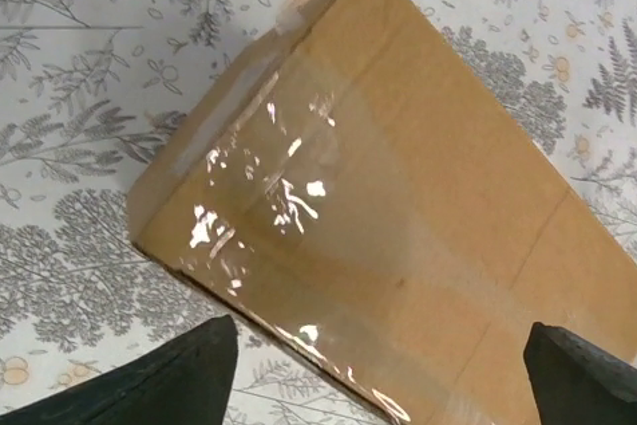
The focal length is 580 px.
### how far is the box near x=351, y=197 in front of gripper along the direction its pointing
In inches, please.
2.0 in

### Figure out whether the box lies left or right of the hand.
left

